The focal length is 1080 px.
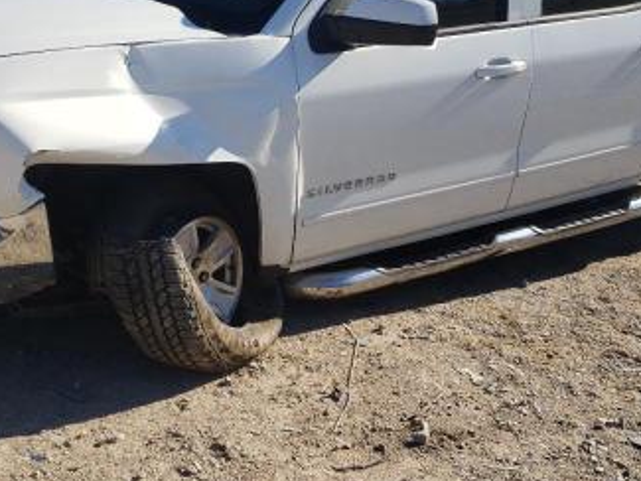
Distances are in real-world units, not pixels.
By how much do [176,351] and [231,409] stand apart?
293 millimetres

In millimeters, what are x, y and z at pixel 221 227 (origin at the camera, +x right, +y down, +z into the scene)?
(-365, -48, 3993)

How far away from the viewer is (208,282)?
13.3ft

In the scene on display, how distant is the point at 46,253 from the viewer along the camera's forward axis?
3557 mm

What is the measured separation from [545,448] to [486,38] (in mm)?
1709

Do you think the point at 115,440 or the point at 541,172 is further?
the point at 541,172

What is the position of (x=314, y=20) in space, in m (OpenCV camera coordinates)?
(-0.02, -0.82, 3.99)

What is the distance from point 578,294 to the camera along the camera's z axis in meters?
5.35

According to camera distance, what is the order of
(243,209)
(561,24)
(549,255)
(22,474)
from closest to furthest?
(22,474), (243,209), (561,24), (549,255)

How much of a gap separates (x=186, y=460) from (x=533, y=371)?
1.58 m

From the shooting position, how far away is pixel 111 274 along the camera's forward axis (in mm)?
3731

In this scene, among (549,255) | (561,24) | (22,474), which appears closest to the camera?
(22,474)

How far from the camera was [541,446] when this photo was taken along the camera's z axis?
391 cm

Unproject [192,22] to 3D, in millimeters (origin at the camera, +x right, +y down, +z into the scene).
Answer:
(-475, -808, 3946)

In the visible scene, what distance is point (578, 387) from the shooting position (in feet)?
14.4

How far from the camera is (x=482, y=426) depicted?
13.2ft

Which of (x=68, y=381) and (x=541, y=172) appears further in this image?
(x=541, y=172)

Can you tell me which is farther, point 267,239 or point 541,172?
point 541,172

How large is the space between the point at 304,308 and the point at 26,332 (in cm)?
123

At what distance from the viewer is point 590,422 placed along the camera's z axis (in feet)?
13.5

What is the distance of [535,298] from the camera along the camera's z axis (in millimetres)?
5243

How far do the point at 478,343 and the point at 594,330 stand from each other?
0.63m

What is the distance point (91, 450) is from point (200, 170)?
1.04m
